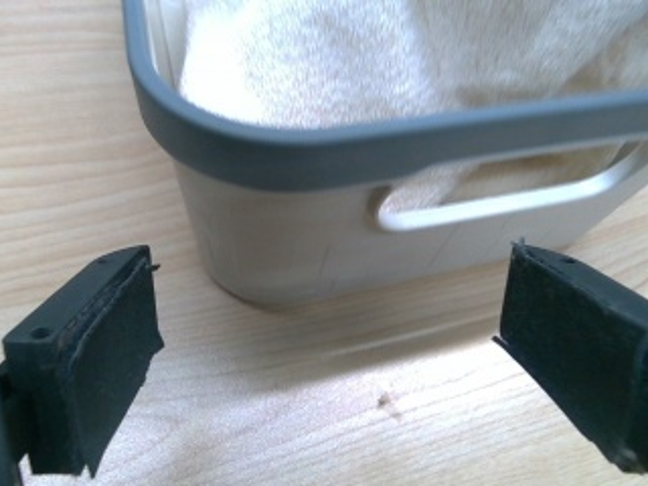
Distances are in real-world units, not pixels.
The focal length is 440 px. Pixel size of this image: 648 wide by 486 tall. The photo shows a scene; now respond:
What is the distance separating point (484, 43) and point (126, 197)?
14.9cm

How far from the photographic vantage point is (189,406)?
0.142 m

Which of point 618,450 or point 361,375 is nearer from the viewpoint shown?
point 618,450

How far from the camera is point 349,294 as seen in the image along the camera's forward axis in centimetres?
17.4

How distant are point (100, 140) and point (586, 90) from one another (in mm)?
199

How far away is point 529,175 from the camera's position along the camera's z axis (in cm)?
15.8

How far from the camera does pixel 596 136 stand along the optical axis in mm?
119

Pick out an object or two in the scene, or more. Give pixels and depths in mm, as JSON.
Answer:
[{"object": "towel", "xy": [361, 51], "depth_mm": 125}, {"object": "basket", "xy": [280, 152], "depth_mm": 90}]

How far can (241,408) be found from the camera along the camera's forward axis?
0.145 m

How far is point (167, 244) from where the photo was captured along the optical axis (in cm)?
17.6

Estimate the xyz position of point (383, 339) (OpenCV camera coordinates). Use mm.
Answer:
(22, 36, 166)

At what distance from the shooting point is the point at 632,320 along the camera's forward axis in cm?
7.1

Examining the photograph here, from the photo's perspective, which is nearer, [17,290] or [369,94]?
[369,94]

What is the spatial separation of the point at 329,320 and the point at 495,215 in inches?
2.69

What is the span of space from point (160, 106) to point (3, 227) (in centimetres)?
12.8

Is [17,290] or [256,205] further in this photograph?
[17,290]

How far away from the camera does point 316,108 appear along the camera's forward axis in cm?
13.0

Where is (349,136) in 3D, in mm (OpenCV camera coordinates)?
(5, -22, 92)
